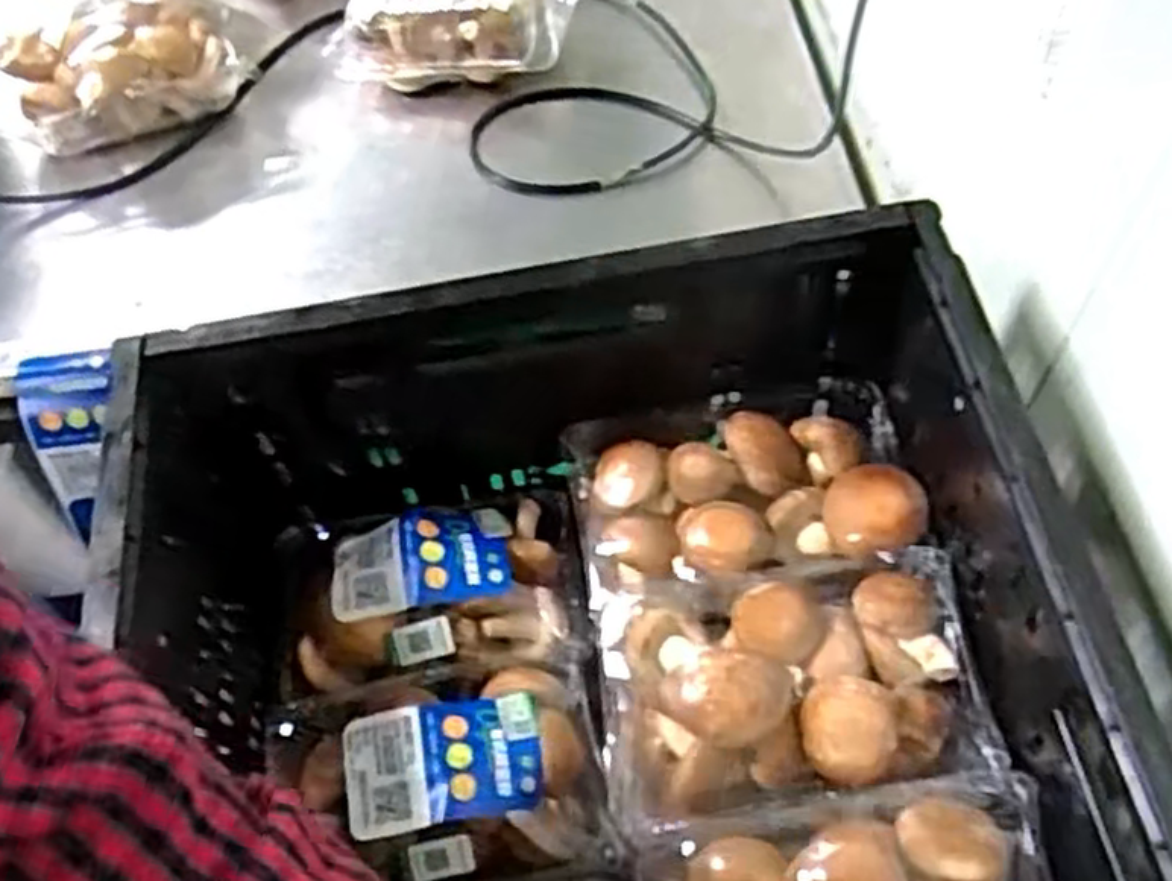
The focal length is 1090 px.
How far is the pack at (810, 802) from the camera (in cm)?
52.6
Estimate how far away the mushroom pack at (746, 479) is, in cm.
57.2
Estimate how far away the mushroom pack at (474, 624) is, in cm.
60.8
